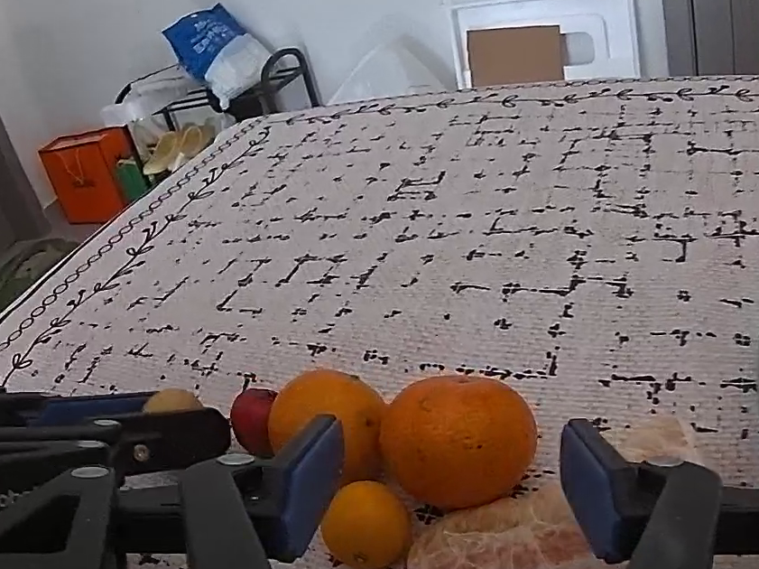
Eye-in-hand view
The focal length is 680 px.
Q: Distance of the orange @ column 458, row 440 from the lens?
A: I'd say 0.172 m.
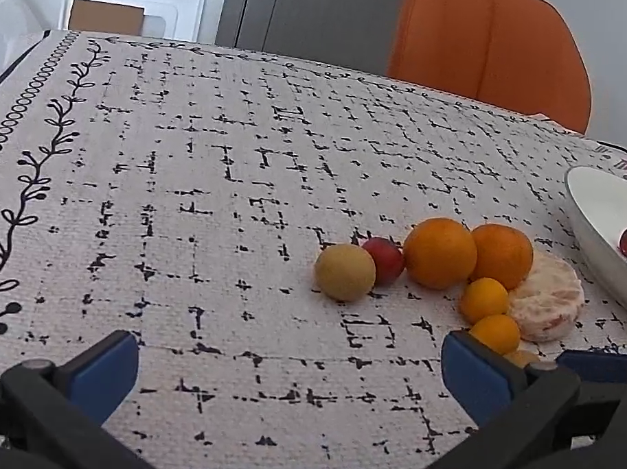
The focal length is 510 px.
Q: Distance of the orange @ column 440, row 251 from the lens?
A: I'd say 0.244 m.
